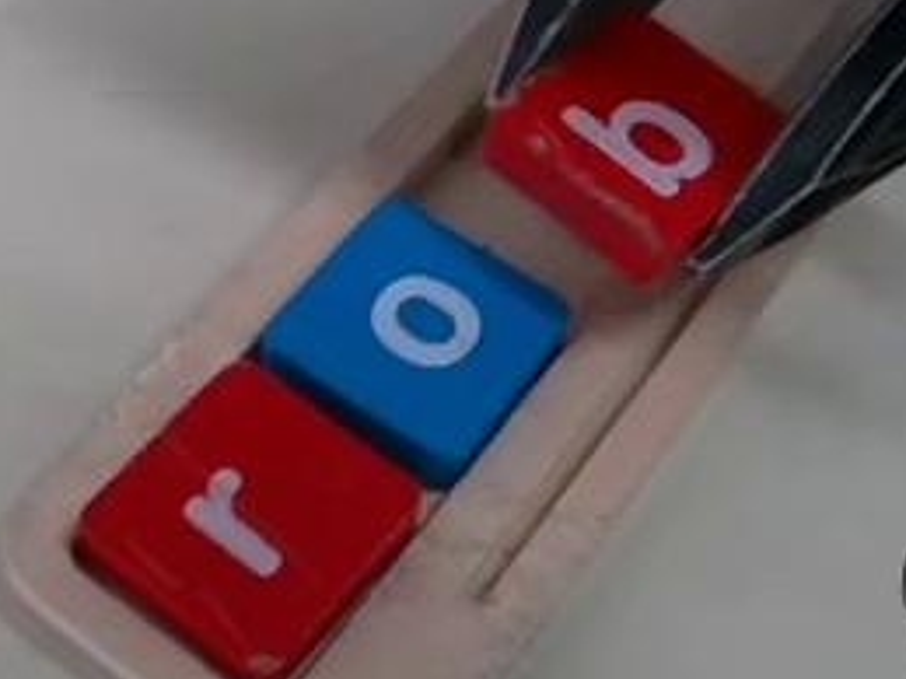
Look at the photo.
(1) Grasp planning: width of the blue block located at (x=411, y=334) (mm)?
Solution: 31 mm
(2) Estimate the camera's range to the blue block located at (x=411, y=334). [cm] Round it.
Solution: 18 cm
